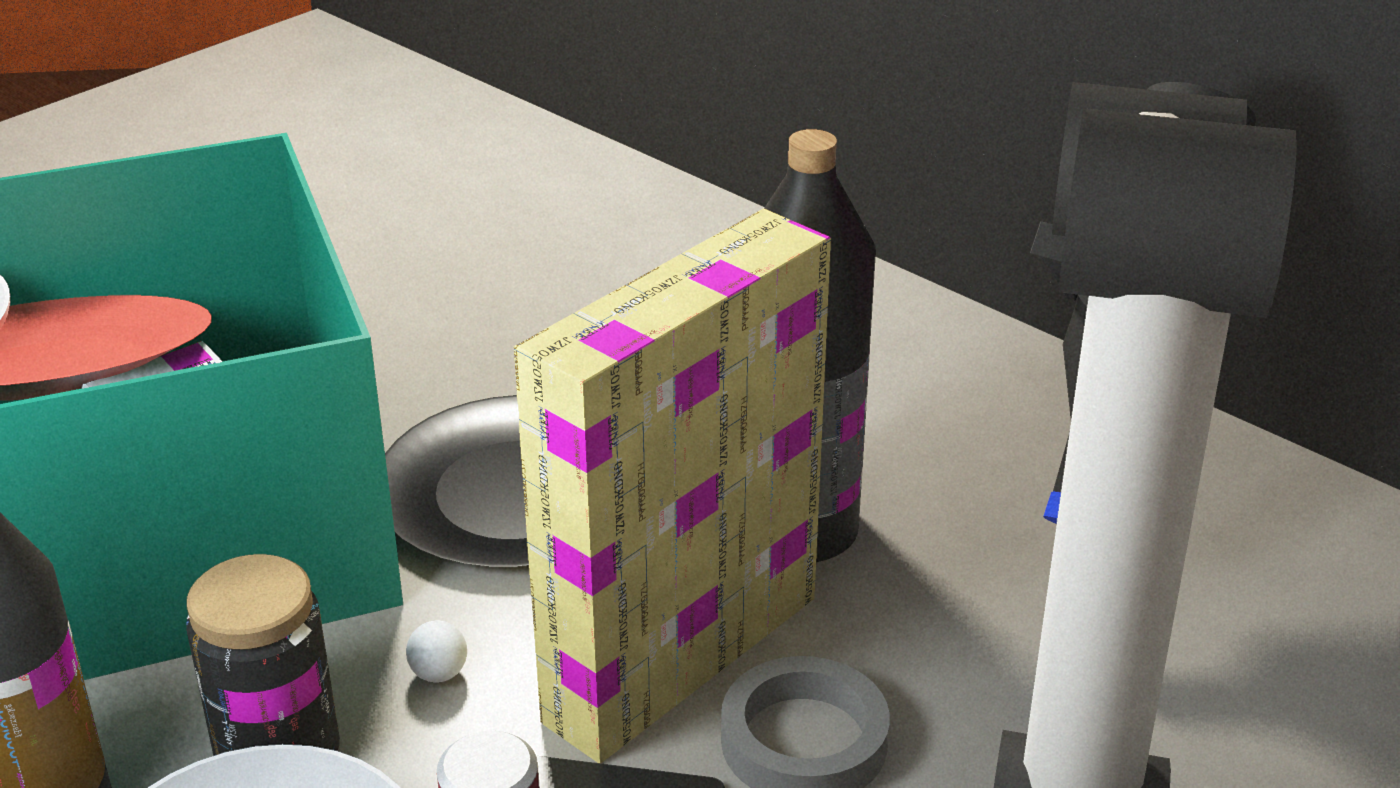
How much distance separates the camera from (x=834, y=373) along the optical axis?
1212mm

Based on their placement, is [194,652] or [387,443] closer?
[194,652]

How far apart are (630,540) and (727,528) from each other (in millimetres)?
95

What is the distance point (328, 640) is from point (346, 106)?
2.704 ft

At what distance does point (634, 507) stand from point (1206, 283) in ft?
1.325

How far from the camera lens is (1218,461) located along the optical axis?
139.9cm

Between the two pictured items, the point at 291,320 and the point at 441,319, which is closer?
the point at 291,320

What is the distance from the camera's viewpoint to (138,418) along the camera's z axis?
1113 millimetres

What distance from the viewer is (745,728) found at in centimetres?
113.4

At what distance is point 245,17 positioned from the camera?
388.0 centimetres

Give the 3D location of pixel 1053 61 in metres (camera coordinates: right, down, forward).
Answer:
(0.275, -0.258, 1.425)

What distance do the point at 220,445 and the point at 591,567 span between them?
26.3 cm

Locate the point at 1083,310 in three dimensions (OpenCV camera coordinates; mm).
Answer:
(253, -55, 1211)

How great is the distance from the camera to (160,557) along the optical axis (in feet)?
3.848

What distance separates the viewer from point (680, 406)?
1.055 m

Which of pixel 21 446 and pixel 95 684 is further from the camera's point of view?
pixel 95 684

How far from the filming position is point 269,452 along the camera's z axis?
1159 millimetres

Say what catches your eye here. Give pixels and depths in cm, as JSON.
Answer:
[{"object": "jar", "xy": [261, 656], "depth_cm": 105.5}, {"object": "box", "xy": [672, 475], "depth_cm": 107.6}]
